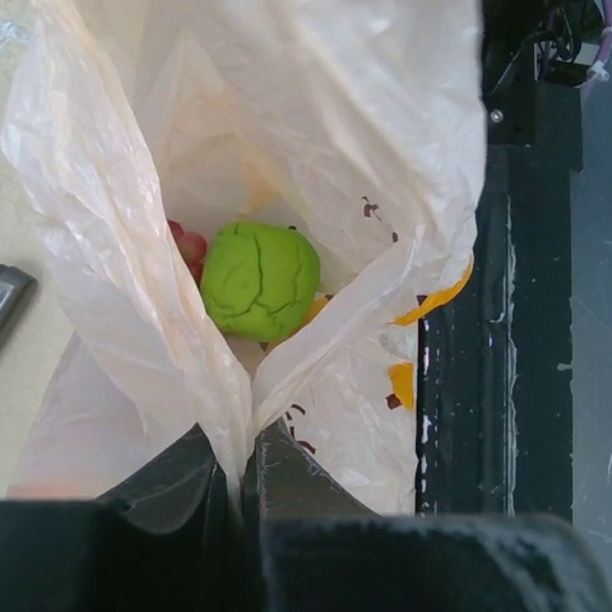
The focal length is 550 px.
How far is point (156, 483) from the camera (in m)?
0.083
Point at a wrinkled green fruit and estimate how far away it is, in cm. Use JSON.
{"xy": [263, 264], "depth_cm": 28.2}
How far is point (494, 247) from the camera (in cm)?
38.4
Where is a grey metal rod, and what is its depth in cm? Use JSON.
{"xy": [8, 283], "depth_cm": 30.0}
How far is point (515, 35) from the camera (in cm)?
38.0
